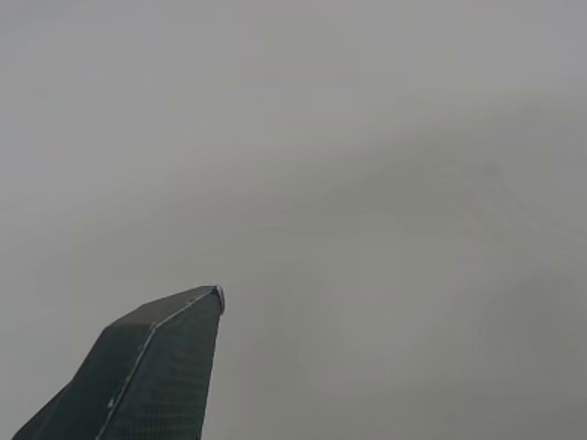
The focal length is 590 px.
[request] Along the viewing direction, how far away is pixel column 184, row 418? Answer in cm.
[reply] 8.1
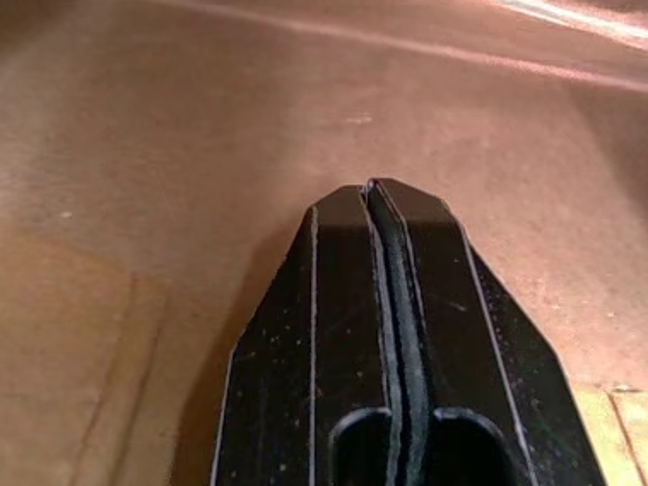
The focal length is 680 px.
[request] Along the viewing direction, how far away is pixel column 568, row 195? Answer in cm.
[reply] 12.1
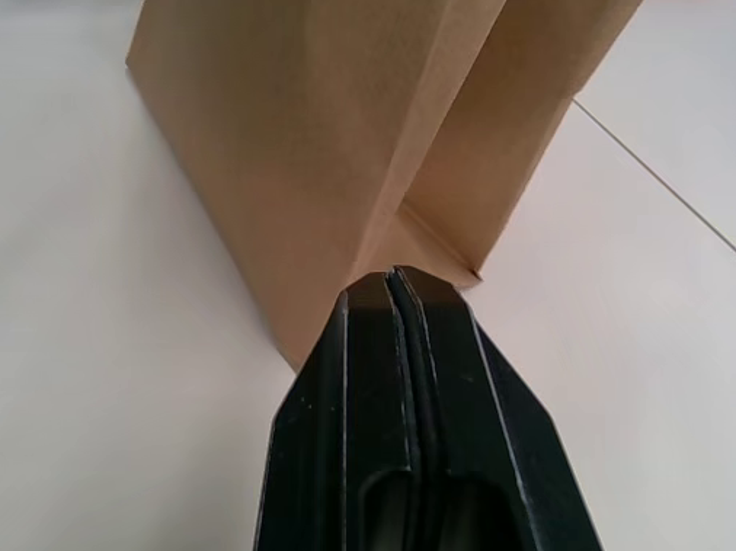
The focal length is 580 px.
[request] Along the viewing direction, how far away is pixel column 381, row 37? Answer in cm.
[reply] 13.1
